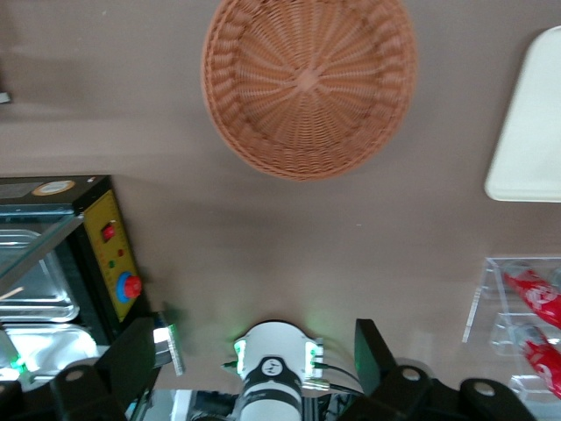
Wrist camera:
Pick the farther one: point 400,367 or point 370,89.
point 370,89
Pick the farther one: point 60,230 or point 461,239.
point 461,239
Pick the farther one: point 88,56 or point 518,329.
point 518,329
What's the z-distance of point 243,225 from the camera (cm)?
64.8 cm
Measure the straight-line distance from point 461,239 to point 518,329. Use cm.
18.9 cm
Between point 243,225 and point 370,89, what's the distance (cm)?
32.4 cm
